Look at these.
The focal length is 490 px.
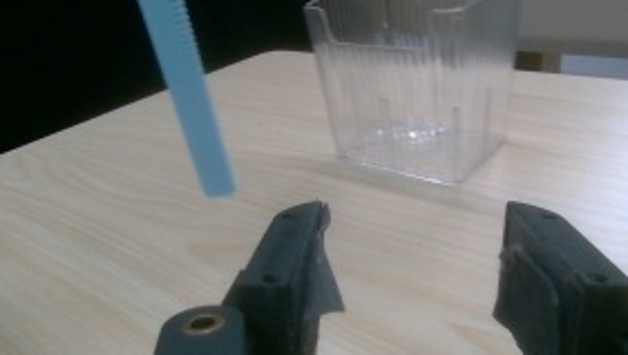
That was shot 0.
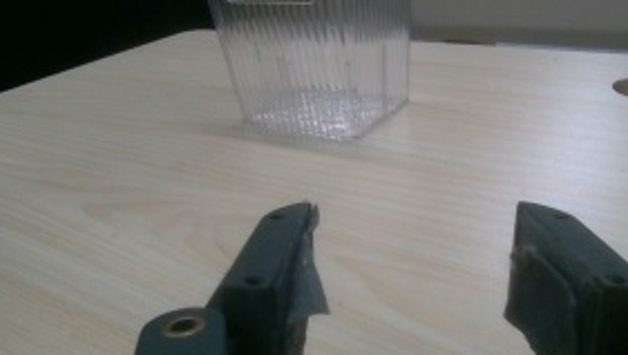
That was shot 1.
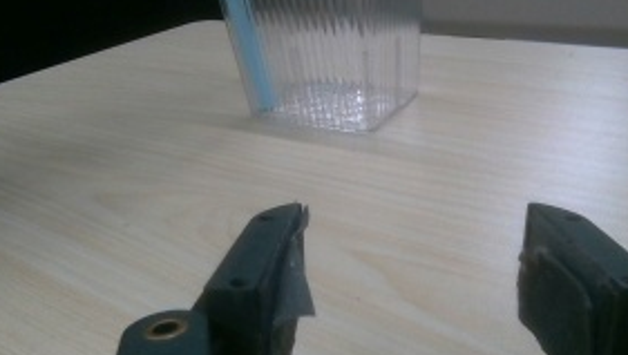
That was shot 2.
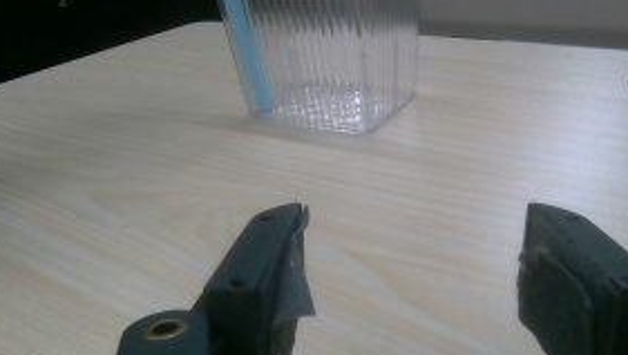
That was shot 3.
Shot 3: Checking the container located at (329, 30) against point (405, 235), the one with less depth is point (405, 235).
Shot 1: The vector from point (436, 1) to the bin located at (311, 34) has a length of 141 centimetres.
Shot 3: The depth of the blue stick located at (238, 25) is 31 centimetres.
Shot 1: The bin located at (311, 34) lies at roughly 28 centimetres from the camera.
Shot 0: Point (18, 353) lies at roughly 23 centimetres from the camera.
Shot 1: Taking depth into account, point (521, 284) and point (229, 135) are 28 centimetres apart.
